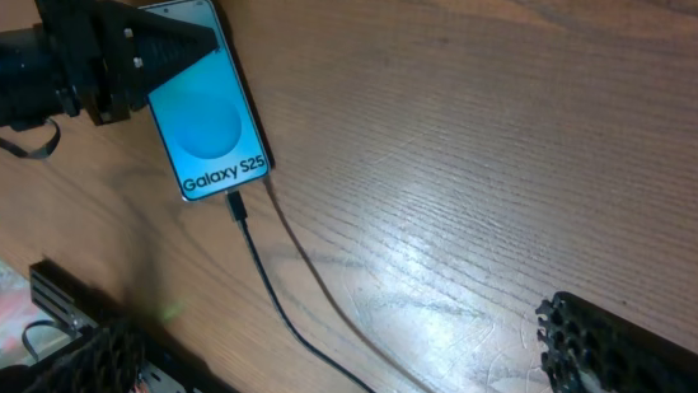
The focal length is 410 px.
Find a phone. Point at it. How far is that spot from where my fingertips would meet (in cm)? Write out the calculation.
Where the fingertips would meet: pixel (322, 340), depth ≈ 9.5 cm
Phone: pixel (201, 106), depth ≈ 30.6 cm
Forward = object depth - fingertip depth = 30.6 - 9.5 = 21.1 cm
Right of the fingertips ≈ -9.0 cm
Down from the fingertips ≈ -9.6 cm
Total distance = √(forward² + right² + down²) = √(21.1² + (-9.0)² + (-9.6)²) = 24.9 cm
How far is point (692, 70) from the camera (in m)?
0.195
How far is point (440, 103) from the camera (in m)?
0.255
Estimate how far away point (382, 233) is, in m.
0.295
